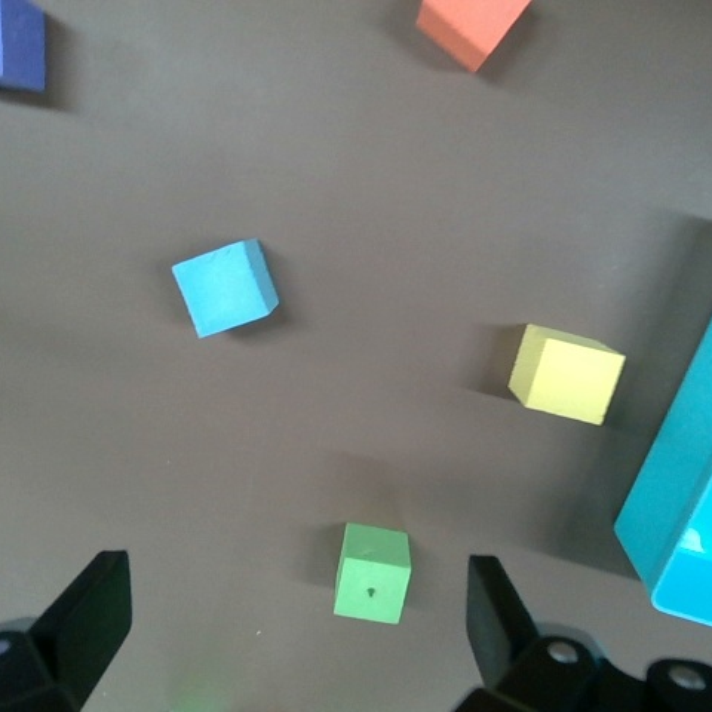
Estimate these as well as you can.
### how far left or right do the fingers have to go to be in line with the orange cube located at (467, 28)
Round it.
About 0.10 meters to the right, I think.

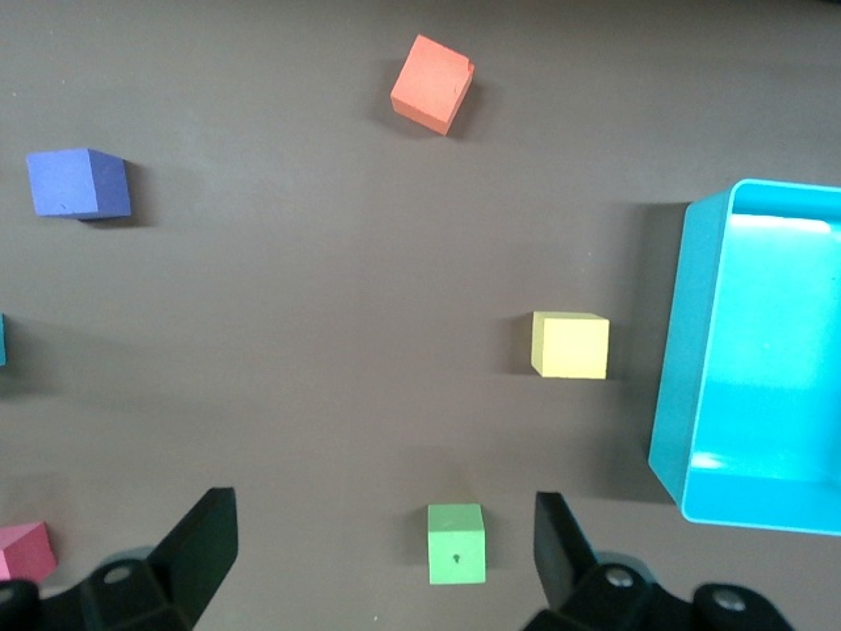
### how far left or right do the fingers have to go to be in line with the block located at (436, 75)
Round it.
About 0.03 meters to the right, I think.

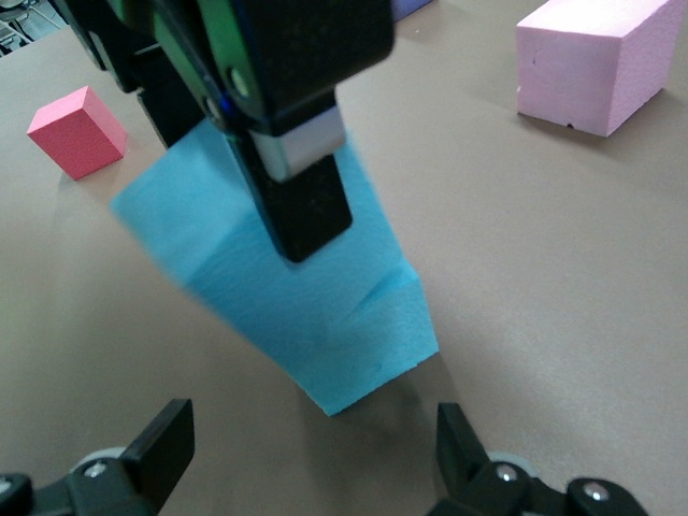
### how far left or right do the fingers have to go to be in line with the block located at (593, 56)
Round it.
About 0.15 meters to the right, I think.

